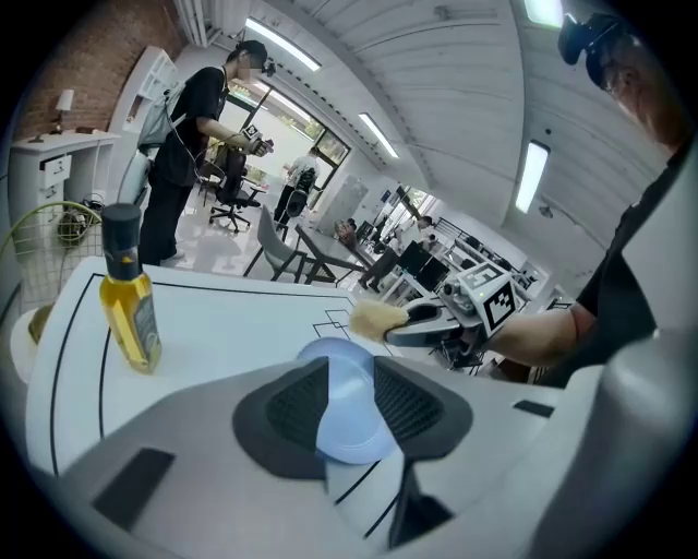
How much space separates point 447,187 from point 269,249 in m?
4.199

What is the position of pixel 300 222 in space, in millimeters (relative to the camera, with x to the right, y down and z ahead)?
(-1192, -1408, 3836)

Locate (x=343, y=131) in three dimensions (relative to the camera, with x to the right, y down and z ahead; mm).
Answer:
(-153, -3751, 3345)

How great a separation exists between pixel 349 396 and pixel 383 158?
5470 millimetres

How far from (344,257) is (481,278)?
146.5 centimetres

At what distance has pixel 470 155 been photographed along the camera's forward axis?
184.4 centimetres

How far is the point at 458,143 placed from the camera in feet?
5.887

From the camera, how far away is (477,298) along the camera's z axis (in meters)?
0.173

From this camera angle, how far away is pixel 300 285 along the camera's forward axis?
0.520 meters

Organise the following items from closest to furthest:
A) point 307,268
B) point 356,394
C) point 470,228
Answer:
1. point 356,394
2. point 307,268
3. point 470,228

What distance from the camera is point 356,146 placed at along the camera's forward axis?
12.360ft

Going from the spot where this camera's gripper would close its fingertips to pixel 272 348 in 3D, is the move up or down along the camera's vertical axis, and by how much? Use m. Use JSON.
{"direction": "down", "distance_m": 0.080}

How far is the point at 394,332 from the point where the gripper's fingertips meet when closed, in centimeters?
12.3

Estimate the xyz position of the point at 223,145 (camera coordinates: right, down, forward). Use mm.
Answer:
(-2409, -2562, 2158)

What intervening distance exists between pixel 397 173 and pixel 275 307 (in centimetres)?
519.0

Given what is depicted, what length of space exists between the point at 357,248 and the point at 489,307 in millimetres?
4274

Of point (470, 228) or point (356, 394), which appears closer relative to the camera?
point (356, 394)

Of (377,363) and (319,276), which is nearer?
(377,363)

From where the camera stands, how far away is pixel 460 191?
10.055 ft

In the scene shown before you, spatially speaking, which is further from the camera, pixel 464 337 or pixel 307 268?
pixel 307 268

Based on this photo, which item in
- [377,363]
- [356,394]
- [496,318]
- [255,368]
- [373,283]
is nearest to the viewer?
[377,363]

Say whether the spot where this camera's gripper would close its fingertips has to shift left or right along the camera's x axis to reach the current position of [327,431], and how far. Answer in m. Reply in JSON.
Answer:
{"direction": "left", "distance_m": 0.044}

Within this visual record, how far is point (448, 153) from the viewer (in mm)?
2145

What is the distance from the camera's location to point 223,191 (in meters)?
1.593

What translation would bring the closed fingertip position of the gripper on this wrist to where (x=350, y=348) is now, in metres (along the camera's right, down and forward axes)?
(-0.004, 0.109, 0.258)

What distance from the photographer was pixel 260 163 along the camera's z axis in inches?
121.85

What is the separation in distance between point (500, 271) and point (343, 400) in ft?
1.149
